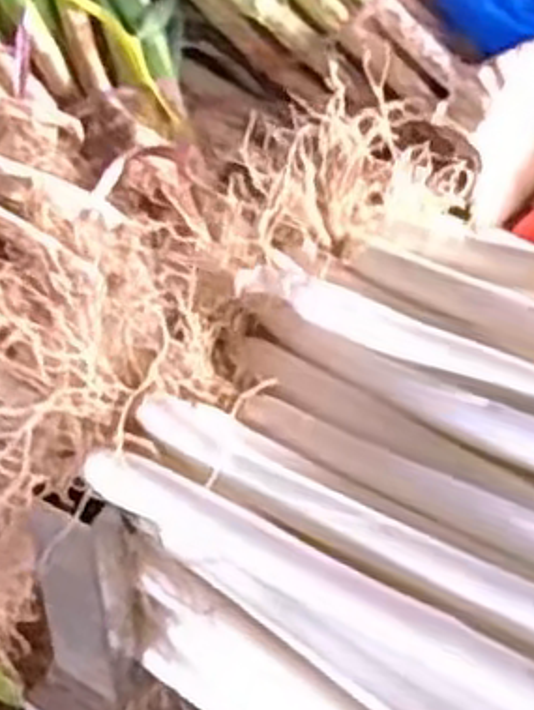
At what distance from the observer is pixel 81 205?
98.9cm

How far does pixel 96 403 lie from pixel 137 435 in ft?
0.077

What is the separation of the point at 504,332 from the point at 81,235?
0.439 m

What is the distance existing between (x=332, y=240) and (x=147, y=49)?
26.11 inches

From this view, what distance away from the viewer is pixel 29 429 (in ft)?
1.772

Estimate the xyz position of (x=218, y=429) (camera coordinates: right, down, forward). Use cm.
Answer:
(-2.2, 3.3, 55.3)

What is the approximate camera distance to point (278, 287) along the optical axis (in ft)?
1.973

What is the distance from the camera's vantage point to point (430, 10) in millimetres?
1301

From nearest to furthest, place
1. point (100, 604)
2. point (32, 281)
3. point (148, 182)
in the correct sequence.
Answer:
1. point (100, 604)
2. point (32, 281)
3. point (148, 182)

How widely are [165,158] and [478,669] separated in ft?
2.414

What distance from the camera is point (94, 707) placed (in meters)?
0.684

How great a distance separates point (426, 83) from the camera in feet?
4.048

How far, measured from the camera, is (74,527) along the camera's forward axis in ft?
1.794

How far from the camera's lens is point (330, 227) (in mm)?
653

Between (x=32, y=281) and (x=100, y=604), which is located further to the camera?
(x=32, y=281)

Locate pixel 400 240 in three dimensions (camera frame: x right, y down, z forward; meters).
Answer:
(0.070, -0.061, 0.658)

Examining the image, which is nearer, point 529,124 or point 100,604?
point 100,604

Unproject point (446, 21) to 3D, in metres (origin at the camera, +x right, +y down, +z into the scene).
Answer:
(0.192, -0.353, 1.288)

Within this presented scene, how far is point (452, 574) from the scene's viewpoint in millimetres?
491

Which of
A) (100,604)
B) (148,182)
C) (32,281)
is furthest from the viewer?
(148,182)

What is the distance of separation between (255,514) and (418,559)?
0.222 ft

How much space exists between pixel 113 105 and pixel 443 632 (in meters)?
0.828
